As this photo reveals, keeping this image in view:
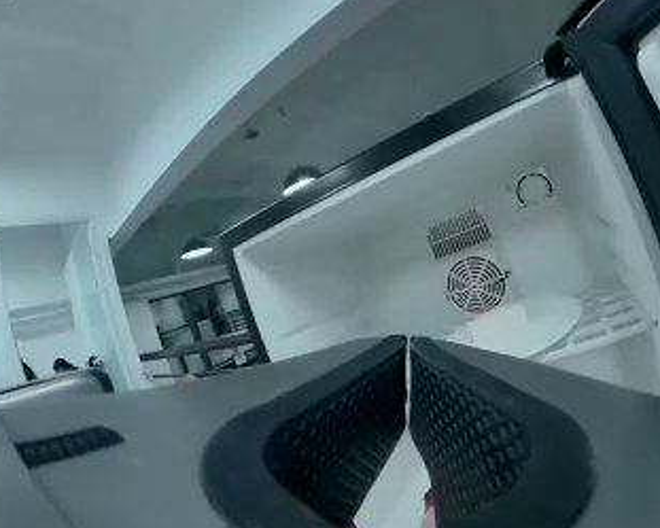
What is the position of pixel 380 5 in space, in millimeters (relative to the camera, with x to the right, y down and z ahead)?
(173, -1123, 1105)

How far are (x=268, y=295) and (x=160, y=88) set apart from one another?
250.4 cm

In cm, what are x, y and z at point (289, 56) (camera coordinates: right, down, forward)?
(-23.7, -97.5, 135.6)

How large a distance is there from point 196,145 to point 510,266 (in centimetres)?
208.1

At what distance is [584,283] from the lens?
1.085 feet

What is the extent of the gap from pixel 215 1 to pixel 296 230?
214.4 centimetres

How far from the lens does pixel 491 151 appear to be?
23.0 cm

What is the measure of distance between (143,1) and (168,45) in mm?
794

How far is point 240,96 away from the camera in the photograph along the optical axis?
5.235 ft

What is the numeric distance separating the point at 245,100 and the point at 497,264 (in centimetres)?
168.0

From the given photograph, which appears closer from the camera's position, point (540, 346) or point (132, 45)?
point (540, 346)

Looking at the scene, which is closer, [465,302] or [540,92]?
[540,92]

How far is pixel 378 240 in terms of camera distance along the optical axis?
0.49m

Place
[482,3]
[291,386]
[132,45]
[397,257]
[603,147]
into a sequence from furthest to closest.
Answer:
[132,45]
[482,3]
[397,257]
[603,147]
[291,386]

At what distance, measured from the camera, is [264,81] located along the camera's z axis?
1513mm

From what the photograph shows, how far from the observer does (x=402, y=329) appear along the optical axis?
500mm

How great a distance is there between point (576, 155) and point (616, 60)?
0.15m

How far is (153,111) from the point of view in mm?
2233

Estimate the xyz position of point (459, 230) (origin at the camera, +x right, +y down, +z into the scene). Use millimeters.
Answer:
(176, -43, 416)

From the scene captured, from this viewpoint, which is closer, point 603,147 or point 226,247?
point 603,147

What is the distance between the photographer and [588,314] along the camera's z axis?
250mm

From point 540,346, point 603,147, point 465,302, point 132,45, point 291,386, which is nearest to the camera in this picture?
point 291,386

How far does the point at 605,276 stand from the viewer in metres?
0.29
